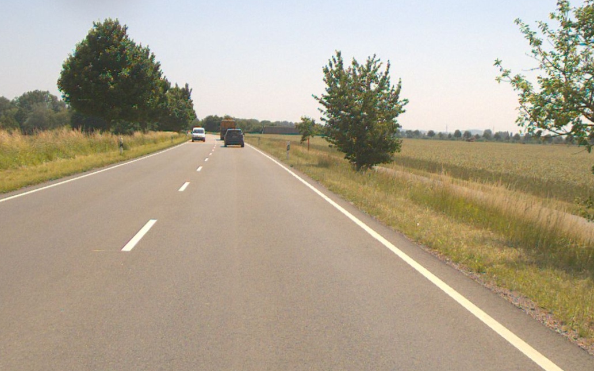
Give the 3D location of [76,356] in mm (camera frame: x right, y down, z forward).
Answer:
(-1507, 1112, 6341)

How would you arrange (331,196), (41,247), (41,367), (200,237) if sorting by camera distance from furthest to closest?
(331,196), (200,237), (41,247), (41,367)

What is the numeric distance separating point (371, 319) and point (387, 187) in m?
19.6

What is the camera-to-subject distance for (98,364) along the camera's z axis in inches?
245

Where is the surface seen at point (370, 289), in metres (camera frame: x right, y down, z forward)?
(0.73, 0.98, 9.36)

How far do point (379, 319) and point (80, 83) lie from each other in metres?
57.0

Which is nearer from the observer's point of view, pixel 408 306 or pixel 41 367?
pixel 41 367

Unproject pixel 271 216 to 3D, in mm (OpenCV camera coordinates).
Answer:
(-473, 541, 17201)

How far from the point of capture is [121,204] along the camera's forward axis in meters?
19.5

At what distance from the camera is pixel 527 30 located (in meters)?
15.5

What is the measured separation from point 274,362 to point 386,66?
130ft

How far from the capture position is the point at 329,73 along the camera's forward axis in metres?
45.2

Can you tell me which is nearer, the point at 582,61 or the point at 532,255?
the point at 532,255

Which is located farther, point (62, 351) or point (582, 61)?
point (582, 61)

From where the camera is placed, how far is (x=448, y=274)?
10.4m

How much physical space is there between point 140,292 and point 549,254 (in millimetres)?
6374

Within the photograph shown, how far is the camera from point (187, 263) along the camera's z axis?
10995mm

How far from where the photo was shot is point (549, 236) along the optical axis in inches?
550

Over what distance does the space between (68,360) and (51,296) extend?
95.5 inches

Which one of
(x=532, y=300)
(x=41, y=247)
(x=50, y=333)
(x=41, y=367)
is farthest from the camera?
(x=41, y=247)

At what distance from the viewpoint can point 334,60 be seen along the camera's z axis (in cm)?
4641

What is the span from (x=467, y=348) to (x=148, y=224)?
921 cm

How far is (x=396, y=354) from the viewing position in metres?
6.65
